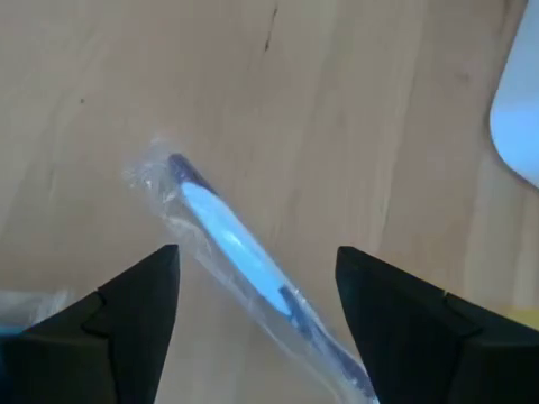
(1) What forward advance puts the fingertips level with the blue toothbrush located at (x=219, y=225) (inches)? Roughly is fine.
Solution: 1 inch
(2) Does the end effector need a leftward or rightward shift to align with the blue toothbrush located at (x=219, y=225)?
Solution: left
